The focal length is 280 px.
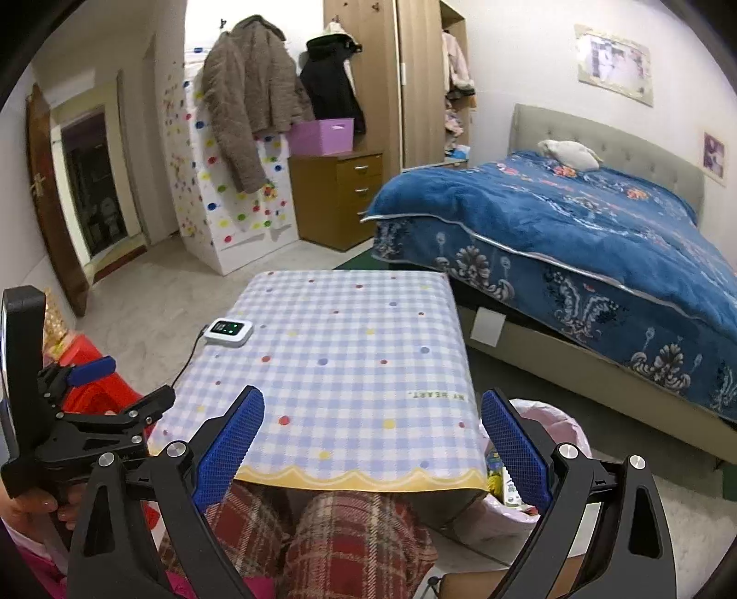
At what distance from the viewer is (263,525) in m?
0.271

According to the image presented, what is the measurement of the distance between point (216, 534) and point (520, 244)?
2.406ft

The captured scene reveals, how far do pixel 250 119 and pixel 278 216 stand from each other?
2.251 ft

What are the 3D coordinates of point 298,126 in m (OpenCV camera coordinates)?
(-0.443, -1.121, 1.393)

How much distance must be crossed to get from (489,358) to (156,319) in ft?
5.482

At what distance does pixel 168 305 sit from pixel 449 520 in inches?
67.25

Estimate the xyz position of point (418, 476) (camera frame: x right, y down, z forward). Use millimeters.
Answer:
(53, 185, 283)

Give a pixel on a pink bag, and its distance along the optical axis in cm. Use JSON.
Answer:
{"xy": [566, 429], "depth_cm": 45.9}

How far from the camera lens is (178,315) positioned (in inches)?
50.63

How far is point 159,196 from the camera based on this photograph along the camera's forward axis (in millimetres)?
2210

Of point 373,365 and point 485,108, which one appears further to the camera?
point 485,108

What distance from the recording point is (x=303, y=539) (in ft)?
0.775

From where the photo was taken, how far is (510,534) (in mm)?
366

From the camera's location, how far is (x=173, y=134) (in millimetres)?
1172

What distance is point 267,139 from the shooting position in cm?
140.6

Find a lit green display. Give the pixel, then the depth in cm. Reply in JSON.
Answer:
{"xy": [229, 331], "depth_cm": 47.2}

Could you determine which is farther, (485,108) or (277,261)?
(485,108)

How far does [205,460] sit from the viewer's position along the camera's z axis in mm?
67
